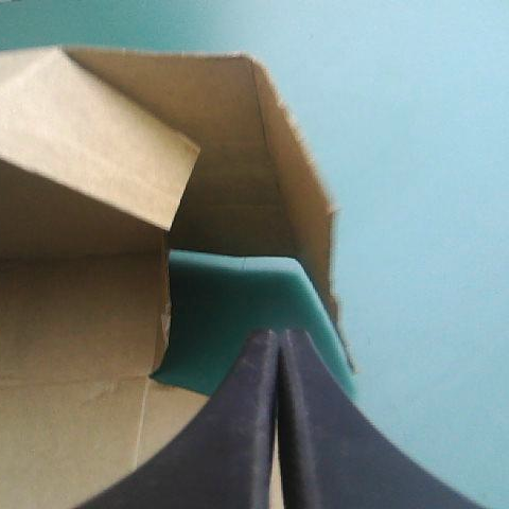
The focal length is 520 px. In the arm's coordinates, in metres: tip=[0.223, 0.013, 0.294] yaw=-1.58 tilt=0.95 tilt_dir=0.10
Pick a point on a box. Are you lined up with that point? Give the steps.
Box: pixel (62, 259)
Going straight down, the gripper lands at: (325, 495)
Error right in the image ≈ -0.184 m
Error up in the image ≈ 0.150 m
Image right, in the arm's axes = (cos(yaw), sin(yaw)) = (cos(-1.58), sin(-1.58)) = (-0.009, -1.000)
Image up, in the arm's axes = (-sin(yaw), cos(yaw)) = (1.000, -0.009)
Move = error right × image right + error up × image up = -0.184 × (-0.009, -1.000) + 0.150 × (1.000, -0.009) = (0.152, 0.183) m
Target = tip + move = (0.223, 0.013) + (0.152, 0.183) = (0.375, 0.196) m
Distance to move = √(0.152² + 0.183²) = 0.238 m
Lined up (within 0.02 m)? 0.238 ≥ 0.02, so no
